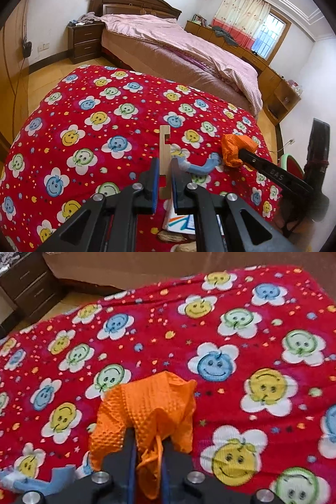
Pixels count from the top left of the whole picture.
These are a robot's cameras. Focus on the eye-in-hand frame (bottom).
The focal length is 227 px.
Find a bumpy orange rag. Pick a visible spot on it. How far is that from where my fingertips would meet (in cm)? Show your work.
Where the fingertips would meet: pixel (147, 439), depth ≈ 12.9 cm
Bumpy orange rag: pixel (148, 409), depth ≈ 11.1 cm
Forward = object depth - fingertip depth = 11.1 - 12.9 = -1.8 cm
Right of the fingertips ≈ 0.0 cm
Down from the fingertips ≈ -2.1 cm
Straight-line distance = √(forward² + right² + down²) = √((-1.8)² + 0.0² + (-2.1)²) = 2.8 cm
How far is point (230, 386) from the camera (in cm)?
14.8
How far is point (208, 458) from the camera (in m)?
0.12
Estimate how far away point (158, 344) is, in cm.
19.8
